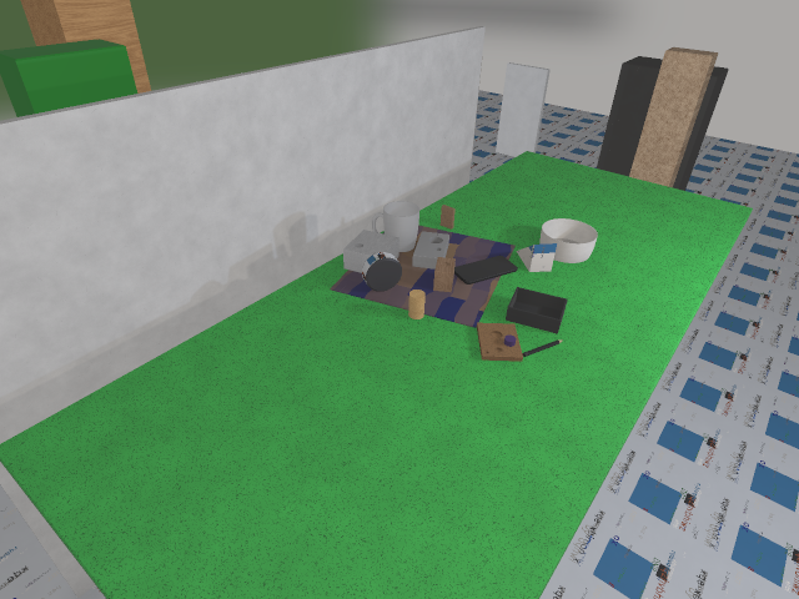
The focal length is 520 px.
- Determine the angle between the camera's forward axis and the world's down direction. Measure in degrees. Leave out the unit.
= 55
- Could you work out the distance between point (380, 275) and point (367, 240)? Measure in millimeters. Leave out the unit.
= 149
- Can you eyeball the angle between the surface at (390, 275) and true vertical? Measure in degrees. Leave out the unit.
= 0
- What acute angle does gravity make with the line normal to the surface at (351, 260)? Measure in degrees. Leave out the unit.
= 90
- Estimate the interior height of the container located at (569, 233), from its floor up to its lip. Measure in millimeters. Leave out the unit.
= 55
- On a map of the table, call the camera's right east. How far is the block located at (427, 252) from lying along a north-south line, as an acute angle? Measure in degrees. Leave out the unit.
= 11
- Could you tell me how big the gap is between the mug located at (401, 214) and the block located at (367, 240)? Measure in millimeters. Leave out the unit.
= 11
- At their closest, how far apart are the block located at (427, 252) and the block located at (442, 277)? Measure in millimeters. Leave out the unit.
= 26
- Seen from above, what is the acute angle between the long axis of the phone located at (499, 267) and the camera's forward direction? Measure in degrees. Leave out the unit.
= 62
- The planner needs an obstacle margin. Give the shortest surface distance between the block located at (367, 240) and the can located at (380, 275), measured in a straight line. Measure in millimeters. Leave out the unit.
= 23
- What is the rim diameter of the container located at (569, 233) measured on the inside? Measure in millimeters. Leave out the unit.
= 132
